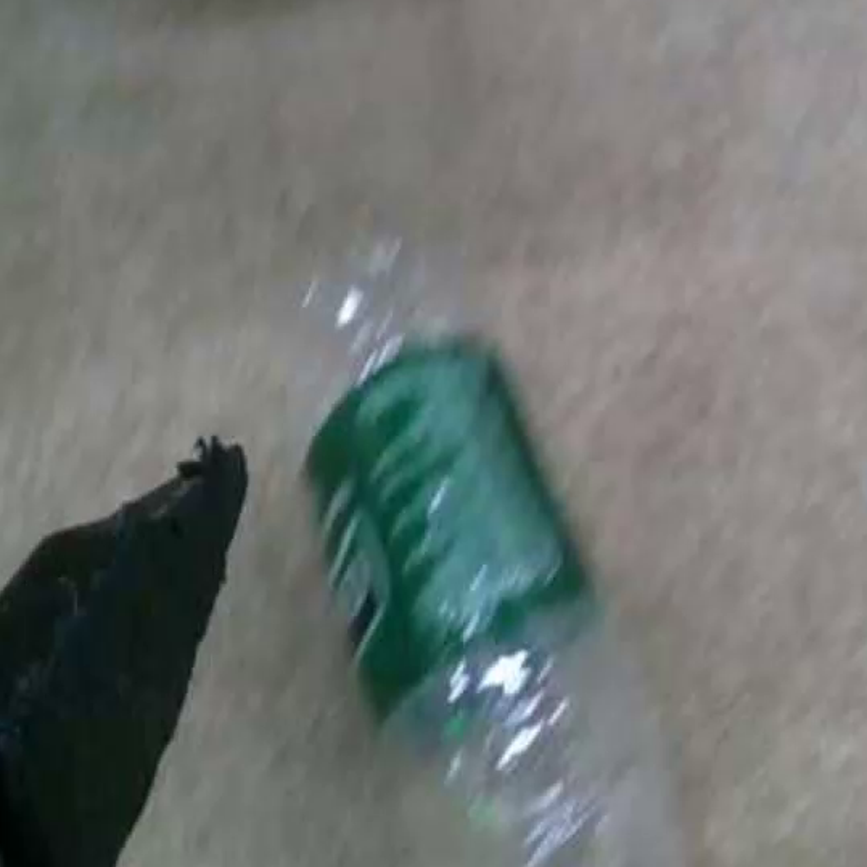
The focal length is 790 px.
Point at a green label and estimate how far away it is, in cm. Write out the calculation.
Pixel: (451, 549)
Edge pixels: (327, 559), (540, 473)
Size in pixels = sqrt((540 - 327)^2 + (559 - 473)^2) = 230 px
Physical size: about 5.0 cm
Depth = focal length * physical size / size in pixels = 790 * 5.0 / 230 = 17.2 cm
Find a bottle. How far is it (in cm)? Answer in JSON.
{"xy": [499, 681], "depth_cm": 16.0}
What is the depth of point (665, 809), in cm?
20.4
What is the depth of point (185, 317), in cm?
23.2
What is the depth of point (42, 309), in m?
0.223
